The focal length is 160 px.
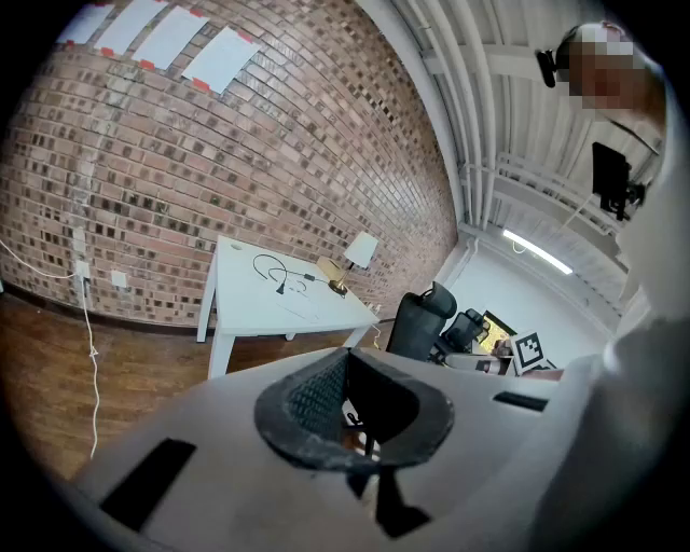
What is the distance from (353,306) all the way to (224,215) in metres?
0.822

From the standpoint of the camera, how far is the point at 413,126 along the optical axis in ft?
3.349

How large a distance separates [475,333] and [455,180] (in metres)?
2.441

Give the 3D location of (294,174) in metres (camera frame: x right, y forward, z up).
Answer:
(-0.273, 0.776, 0.518)

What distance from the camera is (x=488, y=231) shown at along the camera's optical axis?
249.2 cm

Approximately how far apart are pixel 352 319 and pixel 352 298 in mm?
269

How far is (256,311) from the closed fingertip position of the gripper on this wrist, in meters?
0.435

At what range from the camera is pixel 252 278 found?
574mm

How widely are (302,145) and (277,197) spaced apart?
30.9cm

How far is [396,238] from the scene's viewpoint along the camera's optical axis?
1700 mm

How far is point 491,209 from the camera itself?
2272 millimetres

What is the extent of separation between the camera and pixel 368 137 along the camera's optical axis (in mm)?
884

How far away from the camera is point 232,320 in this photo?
356 mm

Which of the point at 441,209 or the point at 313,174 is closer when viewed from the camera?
the point at 313,174

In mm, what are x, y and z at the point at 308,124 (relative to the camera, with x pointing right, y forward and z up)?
(-190, 658, 751)

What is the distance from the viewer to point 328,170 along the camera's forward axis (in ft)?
2.865

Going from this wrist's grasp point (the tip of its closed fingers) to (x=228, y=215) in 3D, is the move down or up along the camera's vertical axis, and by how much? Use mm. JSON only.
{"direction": "up", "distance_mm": 329}

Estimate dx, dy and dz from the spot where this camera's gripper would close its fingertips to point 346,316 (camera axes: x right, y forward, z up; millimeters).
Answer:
(-6, 633, -160)

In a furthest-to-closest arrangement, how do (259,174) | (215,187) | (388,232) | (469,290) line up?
(469,290) → (388,232) → (259,174) → (215,187)

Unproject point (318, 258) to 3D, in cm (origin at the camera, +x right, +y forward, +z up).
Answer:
(-20.4, 119.5, 9.4)

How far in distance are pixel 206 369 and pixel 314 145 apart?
1464mm

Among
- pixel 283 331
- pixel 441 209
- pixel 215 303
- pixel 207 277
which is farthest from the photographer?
pixel 441 209

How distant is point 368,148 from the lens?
0.931 metres

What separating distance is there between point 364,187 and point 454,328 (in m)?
2.732

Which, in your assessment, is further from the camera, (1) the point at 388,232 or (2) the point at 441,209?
(2) the point at 441,209

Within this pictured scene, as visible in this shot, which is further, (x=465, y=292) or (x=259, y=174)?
(x=465, y=292)

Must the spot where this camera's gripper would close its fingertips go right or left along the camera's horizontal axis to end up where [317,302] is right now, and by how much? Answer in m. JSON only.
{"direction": "left", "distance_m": 0.134}
